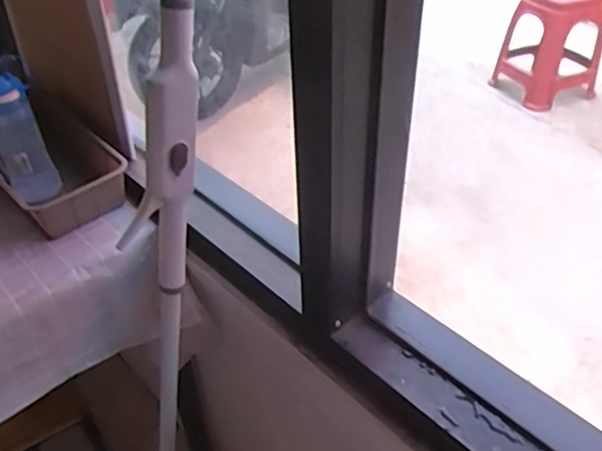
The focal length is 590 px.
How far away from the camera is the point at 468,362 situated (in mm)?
571

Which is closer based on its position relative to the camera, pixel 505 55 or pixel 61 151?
pixel 61 151

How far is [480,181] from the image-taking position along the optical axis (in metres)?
2.14

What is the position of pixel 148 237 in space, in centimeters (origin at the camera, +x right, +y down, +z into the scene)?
(-20.5, 1.7, 78.3)

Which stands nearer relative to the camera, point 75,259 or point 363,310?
point 363,310

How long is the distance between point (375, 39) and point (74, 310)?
20.81 inches

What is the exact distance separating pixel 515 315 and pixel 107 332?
125.2 cm

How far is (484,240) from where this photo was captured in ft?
6.37

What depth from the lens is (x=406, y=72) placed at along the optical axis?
47.6cm

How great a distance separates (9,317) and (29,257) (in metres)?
0.10

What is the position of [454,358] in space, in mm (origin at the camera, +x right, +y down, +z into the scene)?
(149, 130, 573)

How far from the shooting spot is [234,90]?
255.0cm

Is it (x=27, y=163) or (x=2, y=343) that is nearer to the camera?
(x=2, y=343)

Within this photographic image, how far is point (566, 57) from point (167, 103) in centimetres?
243.1

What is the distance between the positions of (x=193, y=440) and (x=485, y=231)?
4.173 feet

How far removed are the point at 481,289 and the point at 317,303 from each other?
4.136 ft

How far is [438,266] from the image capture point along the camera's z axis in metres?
1.86

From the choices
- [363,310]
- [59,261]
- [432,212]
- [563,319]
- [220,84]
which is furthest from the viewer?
[220,84]

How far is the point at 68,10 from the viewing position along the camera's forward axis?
1041 millimetres

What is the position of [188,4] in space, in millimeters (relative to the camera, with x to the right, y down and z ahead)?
(-98, -192, 516)

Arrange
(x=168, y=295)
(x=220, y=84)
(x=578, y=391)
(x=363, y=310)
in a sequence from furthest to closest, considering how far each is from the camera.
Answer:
(x=220, y=84)
(x=578, y=391)
(x=168, y=295)
(x=363, y=310)

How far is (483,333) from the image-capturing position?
1643mm

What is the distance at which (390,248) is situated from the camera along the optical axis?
0.60 metres
